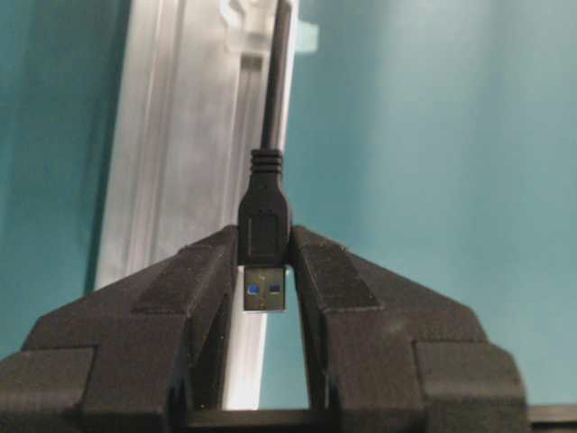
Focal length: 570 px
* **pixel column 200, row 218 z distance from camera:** 213 mm.
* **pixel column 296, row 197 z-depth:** 232 mm.
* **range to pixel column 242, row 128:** 216 mm.
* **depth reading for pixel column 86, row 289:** 217 mm.
